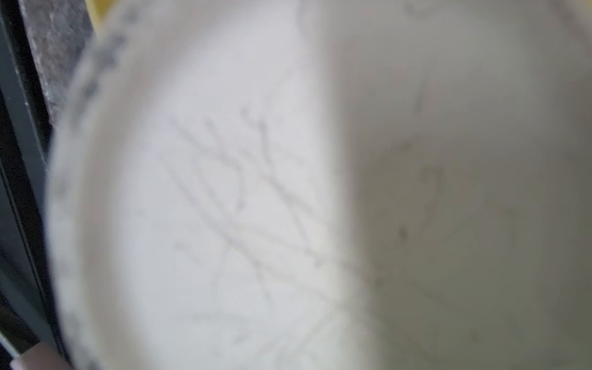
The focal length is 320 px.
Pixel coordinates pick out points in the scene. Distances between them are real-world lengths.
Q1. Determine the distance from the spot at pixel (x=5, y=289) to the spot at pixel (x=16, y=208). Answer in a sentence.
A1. They're about 33 mm apart.

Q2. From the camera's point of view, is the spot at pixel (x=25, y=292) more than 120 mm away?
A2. yes

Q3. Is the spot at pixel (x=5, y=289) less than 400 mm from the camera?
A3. yes

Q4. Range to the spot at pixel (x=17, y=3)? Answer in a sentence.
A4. That's 140 mm.

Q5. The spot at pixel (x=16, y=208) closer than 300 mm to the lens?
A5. yes

